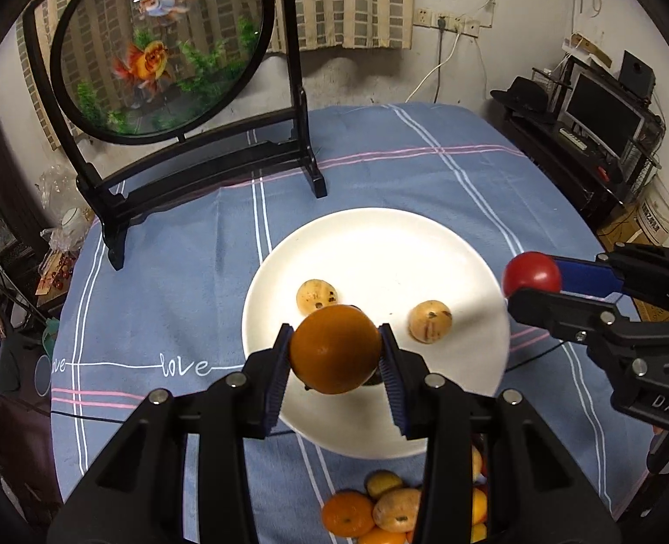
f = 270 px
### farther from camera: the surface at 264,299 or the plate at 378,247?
the plate at 378,247

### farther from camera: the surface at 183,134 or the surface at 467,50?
the surface at 467,50

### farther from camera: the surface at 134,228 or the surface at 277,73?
the surface at 277,73

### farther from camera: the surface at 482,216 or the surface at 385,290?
the surface at 482,216

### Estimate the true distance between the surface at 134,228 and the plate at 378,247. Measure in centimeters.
38.9 centimeters

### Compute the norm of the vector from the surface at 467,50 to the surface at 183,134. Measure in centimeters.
116.3 centimeters

